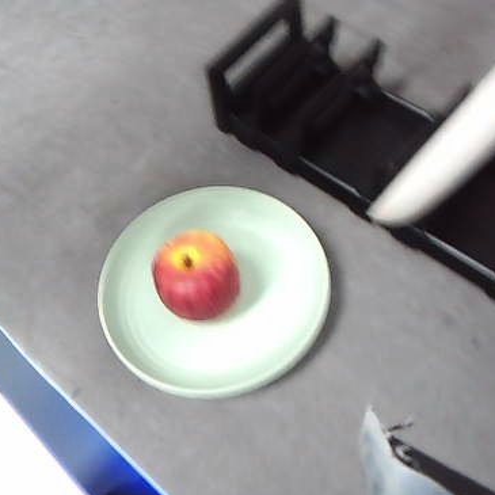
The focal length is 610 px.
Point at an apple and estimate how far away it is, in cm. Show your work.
Position in the image: (195, 271)
Endpoints: (176, 236), (216, 316)
Size in pixels = sqrt((216 - 176)^2 + (316 - 236)^2) = 89 px
Real size ≈ 7.4 cm
Distance = focal length * real size / size in pixels = 610 * 7.4 / 89 = 50.7 cm
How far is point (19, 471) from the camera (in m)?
0.52
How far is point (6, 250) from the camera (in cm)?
61.3
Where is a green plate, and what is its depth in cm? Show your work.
Position in the image: (232, 353)
Endpoints: (99, 292), (328, 292)
Size in pixels = 328 - 99 = 229 px
Real size ≈ 19.9 cm
Distance = focal length * real size / size in pixels = 610 * 19.9 / 229 = 53.0 cm
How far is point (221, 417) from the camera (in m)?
0.51
